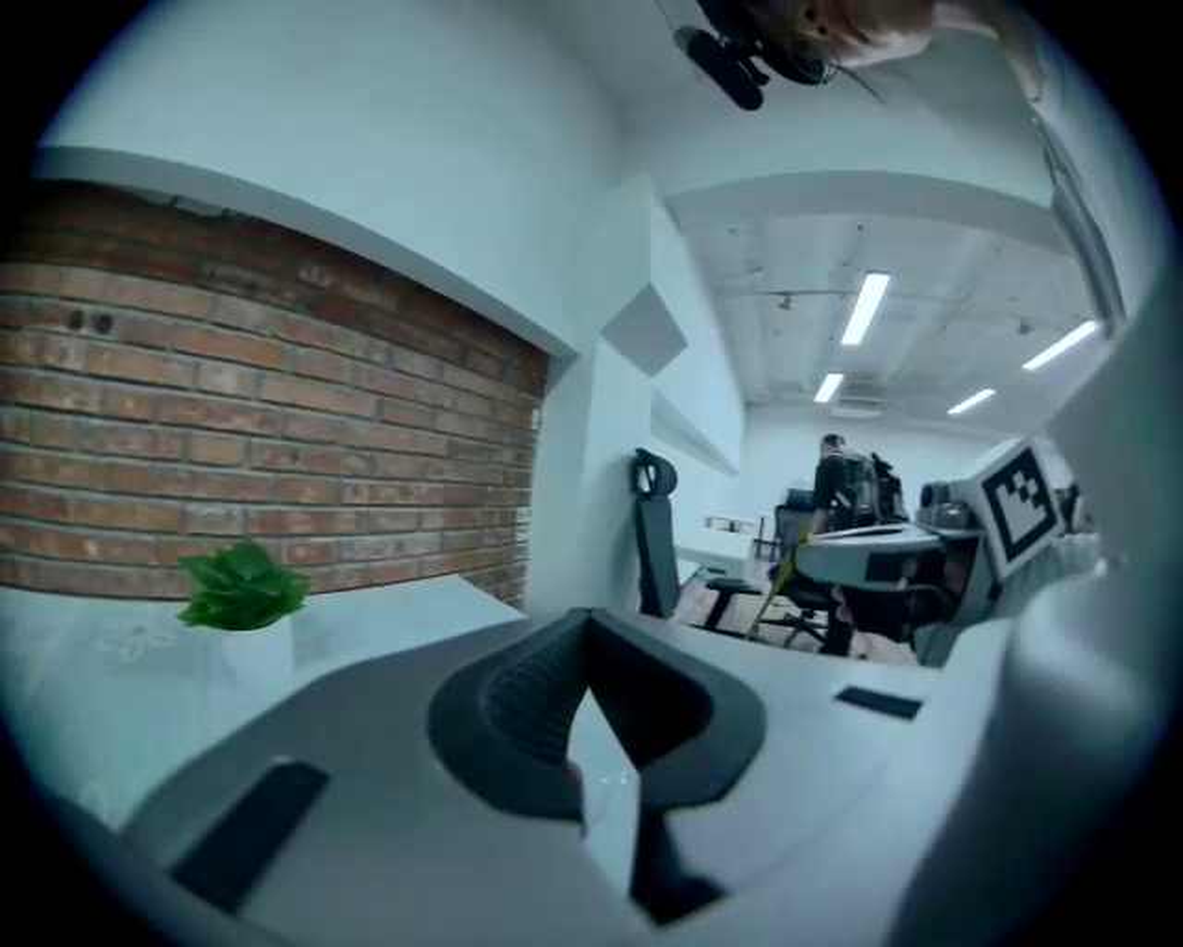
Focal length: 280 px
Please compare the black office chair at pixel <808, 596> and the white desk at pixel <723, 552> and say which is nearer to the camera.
The white desk.
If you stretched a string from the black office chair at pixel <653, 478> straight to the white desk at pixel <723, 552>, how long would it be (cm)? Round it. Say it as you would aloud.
Sixty-four centimetres.
